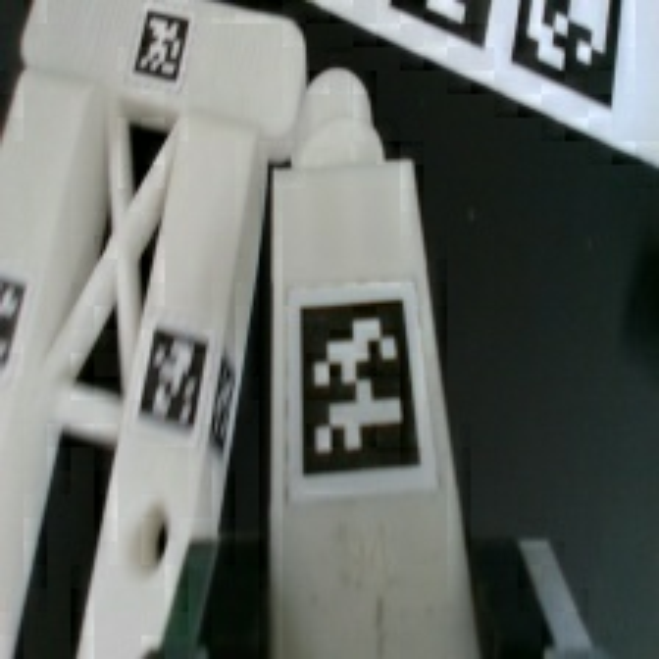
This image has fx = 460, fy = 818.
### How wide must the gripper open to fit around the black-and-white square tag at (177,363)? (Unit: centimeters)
Roughly 1.9 centimeters.

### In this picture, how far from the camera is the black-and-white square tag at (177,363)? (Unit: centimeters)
Roughly 16.5 centimeters.

